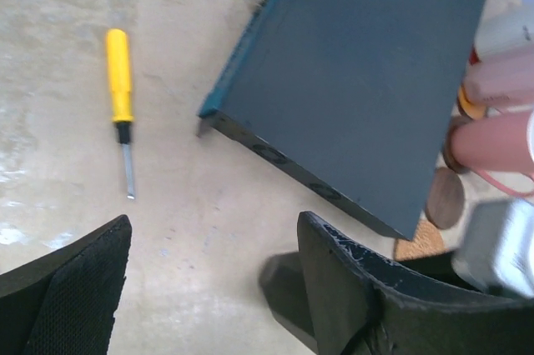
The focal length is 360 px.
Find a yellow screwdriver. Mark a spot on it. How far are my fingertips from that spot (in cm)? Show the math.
Where the fingertips would meet: at (216, 219), depth ~ 14.8 cm
Yellow screwdriver: at (119, 88), depth ~ 30.4 cm
Forward = object depth - fingertip depth = 30.4 - 14.8 = 15.6 cm
Right of the fingertips ~ -9.1 cm
Down from the fingertips ~ -8.4 cm
Straight-line distance = sqrt(forward**2 + right**2 + down**2) = sqrt(15.6**2 + (-9.1)**2 + (-8.4)**2) = 19.9 cm
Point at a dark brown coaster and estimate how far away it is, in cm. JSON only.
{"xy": [445, 198], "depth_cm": 51.3}
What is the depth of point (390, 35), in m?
0.422
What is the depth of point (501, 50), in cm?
52.4
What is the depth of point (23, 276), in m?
0.084
